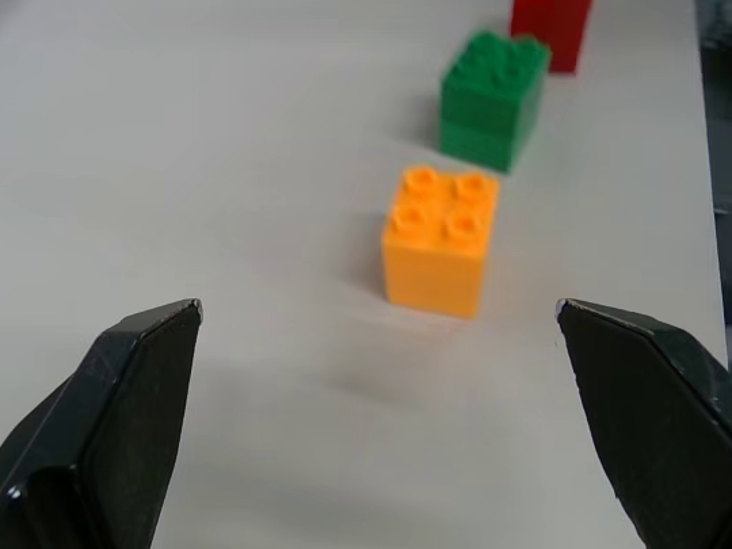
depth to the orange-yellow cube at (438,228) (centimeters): 15.5
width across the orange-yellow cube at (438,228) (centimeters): 3.0
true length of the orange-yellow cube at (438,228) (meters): 0.044
